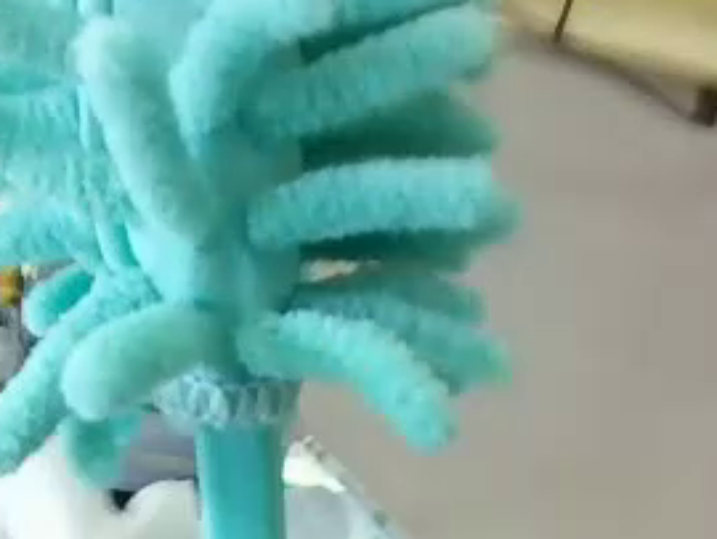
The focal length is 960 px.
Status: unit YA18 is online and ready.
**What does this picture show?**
It shows a close-up of a fluffy teal duster with soft, finger-like strands and a matching handle, held up above a blurry floor.

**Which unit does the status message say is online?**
YA18

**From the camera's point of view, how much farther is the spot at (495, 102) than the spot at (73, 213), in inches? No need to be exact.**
29

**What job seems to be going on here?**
Possibly dusting or handling a duster

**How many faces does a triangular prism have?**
Five faces

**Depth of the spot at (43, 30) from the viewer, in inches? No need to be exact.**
4

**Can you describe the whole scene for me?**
A teal duster with plush, finger-like strands fills much of the view, with a stretchy cuff around the base of its head and a smooth teal handle below. Behind it is a plain greyish floor, with part of a yellowish piece of furniture in the upper right corner. Some white and other blurry items can be seen at the lower left.

